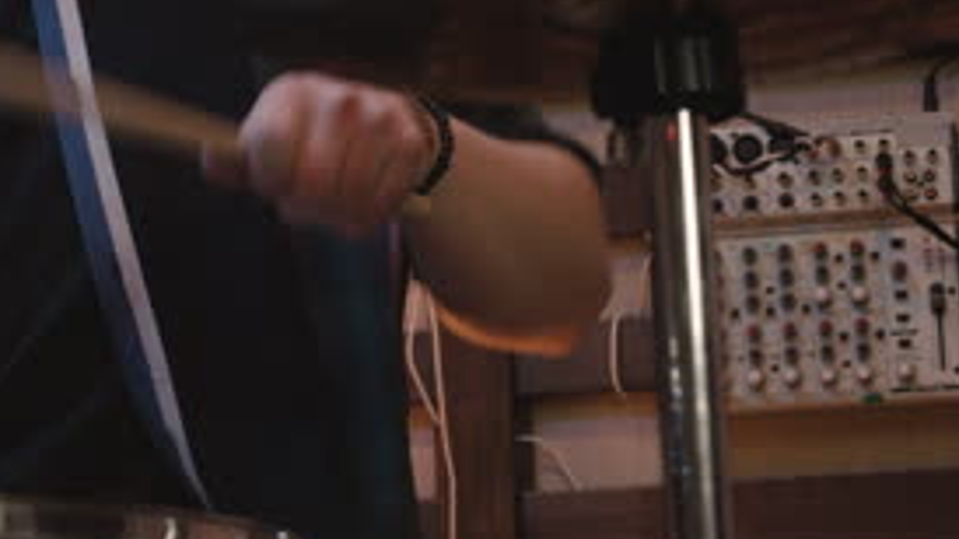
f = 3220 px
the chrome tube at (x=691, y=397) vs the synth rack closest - The chrome tube.
